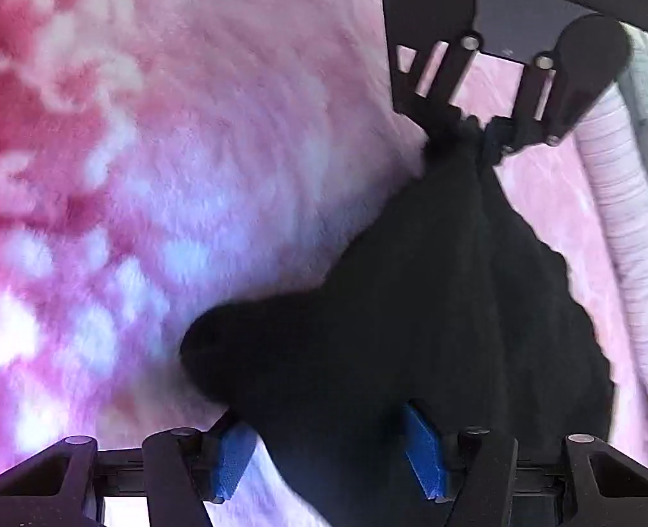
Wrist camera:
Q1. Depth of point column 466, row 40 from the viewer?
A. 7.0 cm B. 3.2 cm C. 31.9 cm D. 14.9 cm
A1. D

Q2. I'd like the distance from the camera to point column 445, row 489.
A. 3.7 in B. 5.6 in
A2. A

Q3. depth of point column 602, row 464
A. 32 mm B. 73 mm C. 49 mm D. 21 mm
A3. B

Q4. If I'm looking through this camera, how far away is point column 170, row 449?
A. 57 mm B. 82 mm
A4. B

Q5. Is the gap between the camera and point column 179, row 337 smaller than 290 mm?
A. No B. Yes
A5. B

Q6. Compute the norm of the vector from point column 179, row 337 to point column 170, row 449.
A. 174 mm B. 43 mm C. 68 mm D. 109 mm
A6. C

